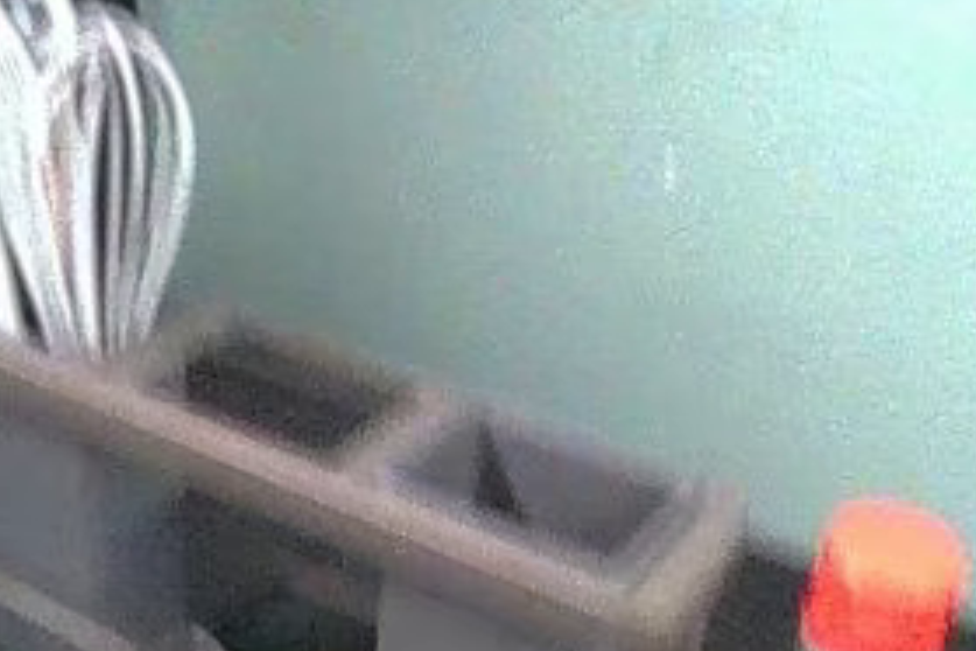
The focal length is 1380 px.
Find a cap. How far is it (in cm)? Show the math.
Location: (886, 586)
Endpoints: (812, 567), (952, 613)
Apparent size = sqrt((952 - 812)^2 + (613 - 567)^2) = 147 px
Actual size ≈ 2.9 cm
Distance = focal length * actual size / apparent size = 1380 * 2.9 / 147 = 27.2 cm
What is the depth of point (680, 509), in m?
0.317
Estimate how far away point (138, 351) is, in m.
0.365
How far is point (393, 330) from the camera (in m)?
1.027
